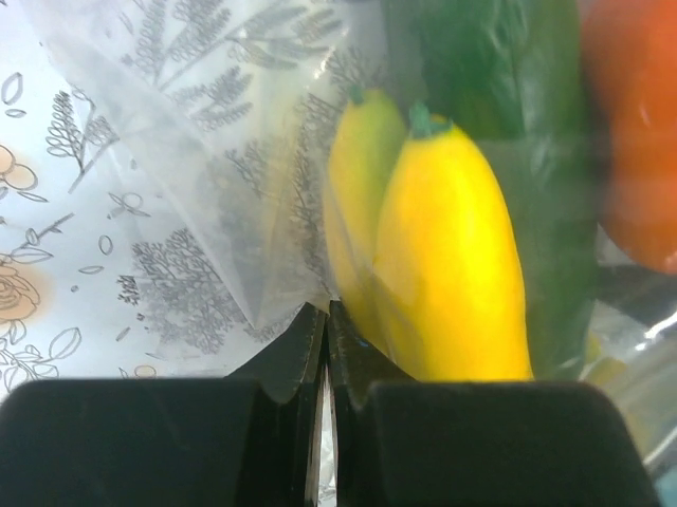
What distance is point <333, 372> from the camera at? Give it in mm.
84 mm.

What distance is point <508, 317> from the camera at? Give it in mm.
93 mm.

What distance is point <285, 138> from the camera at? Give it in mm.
122 mm.

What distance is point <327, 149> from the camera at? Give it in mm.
126 mm.

